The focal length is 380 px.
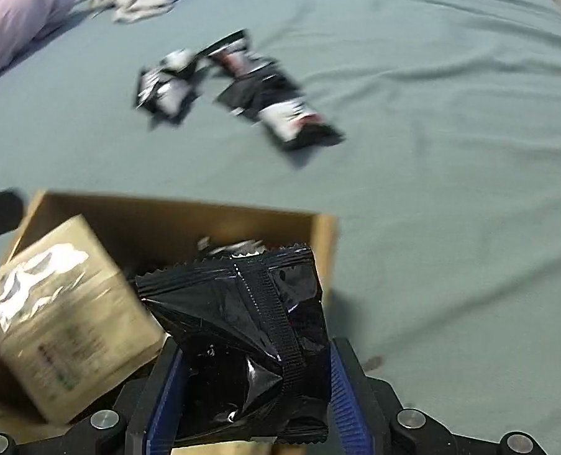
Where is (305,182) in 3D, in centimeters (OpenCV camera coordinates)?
(1.9, -3.4, 28.5)

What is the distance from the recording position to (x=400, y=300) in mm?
223

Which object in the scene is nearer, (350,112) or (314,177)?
(314,177)

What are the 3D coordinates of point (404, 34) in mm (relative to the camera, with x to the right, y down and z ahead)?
(155, -240, 415)

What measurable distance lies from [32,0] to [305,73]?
558mm

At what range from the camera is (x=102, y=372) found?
0.166 meters

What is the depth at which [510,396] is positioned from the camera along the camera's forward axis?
6.97 inches

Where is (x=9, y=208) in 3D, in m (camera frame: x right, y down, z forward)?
(-0.113, -0.010, 0.131)

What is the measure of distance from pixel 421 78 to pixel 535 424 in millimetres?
325

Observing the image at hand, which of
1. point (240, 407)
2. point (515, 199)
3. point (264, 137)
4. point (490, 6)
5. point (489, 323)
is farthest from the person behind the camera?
point (490, 6)

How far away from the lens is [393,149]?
29.6cm

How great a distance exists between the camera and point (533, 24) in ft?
1.432

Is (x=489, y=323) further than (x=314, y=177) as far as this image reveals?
No

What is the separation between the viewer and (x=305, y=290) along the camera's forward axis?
11.5 cm

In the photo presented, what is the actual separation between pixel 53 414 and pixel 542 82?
0.533m

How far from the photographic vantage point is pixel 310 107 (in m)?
0.336

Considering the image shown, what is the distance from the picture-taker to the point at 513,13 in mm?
462

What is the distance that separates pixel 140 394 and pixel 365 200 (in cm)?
21.8

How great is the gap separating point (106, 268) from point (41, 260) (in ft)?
0.123

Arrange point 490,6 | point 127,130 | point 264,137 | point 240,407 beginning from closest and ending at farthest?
point 240,407, point 264,137, point 127,130, point 490,6

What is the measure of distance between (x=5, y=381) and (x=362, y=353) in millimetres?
208

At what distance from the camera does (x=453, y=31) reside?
0.417 metres
